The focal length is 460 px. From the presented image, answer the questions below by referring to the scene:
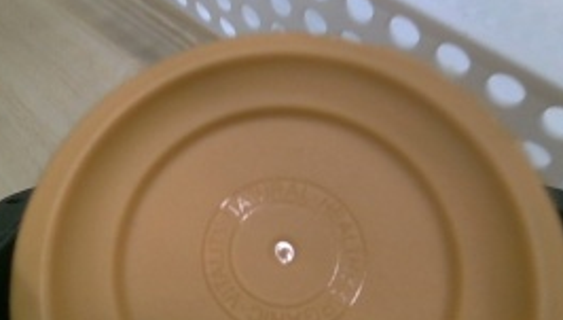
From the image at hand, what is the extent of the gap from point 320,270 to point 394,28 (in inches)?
2.87

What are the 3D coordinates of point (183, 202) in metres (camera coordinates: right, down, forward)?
(-0.017, 0.007, 0.077)

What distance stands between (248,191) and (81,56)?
0.508 ft

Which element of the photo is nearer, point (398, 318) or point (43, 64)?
point (398, 318)

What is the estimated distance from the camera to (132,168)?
3.01 inches

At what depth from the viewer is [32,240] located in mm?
67

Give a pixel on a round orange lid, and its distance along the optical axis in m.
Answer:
(295, 242), 0.076 m

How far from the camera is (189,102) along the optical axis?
0.080 metres

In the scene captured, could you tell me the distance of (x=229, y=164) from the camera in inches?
3.13

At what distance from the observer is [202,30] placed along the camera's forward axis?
8.07 inches

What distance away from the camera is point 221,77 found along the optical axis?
0.080 metres

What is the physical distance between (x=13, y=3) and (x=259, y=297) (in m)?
0.215

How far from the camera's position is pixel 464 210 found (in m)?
0.077

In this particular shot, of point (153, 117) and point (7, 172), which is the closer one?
point (153, 117)

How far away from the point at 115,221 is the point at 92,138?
1.4cm

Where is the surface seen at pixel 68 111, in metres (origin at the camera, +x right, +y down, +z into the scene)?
(-0.088, -0.020, 0.183)

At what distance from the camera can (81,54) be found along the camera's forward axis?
199mm

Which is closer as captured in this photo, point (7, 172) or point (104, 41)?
point (7, 172)
